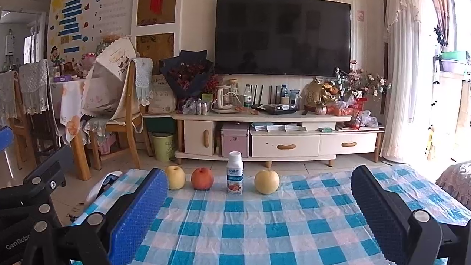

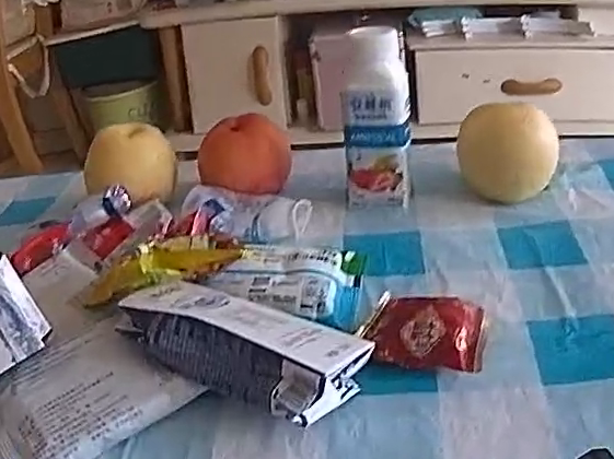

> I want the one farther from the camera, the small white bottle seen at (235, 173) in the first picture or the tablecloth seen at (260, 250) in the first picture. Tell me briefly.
The small white bottle, by depth.
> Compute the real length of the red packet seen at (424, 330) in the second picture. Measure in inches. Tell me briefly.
My estimate is 2.6 inches.
